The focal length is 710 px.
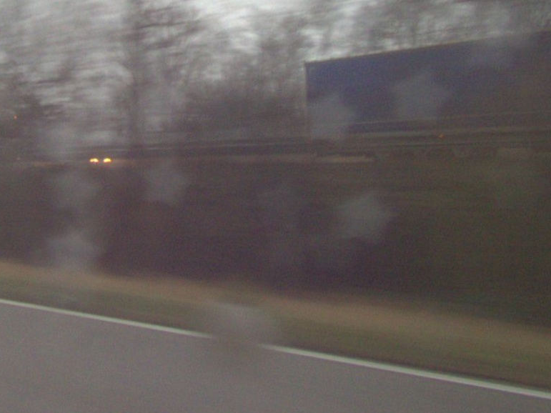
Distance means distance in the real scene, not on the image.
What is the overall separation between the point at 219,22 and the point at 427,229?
6.65m

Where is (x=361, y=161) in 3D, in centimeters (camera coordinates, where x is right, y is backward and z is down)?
(129, -1173, -70)

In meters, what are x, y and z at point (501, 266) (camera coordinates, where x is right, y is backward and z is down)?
(2.73, -9.84, 0.71)

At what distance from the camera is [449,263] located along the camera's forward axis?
33.7 ft

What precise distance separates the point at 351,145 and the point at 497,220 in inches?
90.5

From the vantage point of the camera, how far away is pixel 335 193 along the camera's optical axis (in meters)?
11.3

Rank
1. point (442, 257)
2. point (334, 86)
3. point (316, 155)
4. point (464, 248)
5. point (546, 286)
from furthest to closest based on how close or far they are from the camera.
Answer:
point (334, 86)
point (316, 155)
point (442, 257)
point (464, 248)
point (546, 286)

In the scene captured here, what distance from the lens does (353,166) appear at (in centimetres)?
1181

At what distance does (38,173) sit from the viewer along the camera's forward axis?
1434 centimetres

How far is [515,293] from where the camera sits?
31.5 ft

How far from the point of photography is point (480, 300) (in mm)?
10288

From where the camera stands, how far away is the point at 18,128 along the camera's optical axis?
14270 mm

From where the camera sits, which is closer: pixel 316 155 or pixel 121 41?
pixel 316 155

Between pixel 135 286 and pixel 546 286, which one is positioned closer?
pixel 546 286

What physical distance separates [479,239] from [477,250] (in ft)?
2.82

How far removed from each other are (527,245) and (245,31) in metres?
7.80

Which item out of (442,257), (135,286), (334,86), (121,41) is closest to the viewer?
(442,257)

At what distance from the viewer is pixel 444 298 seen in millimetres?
10237

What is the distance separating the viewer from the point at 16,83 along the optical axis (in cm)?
1700

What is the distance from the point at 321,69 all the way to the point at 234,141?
13.4m

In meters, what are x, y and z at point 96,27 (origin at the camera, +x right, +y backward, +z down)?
(-3.52, -13.65, -3.46)

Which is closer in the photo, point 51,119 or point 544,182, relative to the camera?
point 544,182

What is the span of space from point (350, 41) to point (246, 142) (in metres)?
2.58
